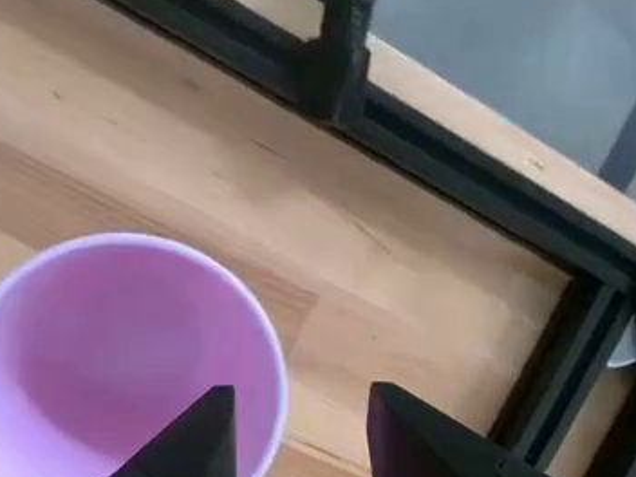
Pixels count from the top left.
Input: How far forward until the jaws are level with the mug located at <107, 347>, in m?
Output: 0.109 m
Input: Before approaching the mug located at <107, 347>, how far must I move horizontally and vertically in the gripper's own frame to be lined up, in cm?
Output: 6.3 cm left, 3.8 cm down
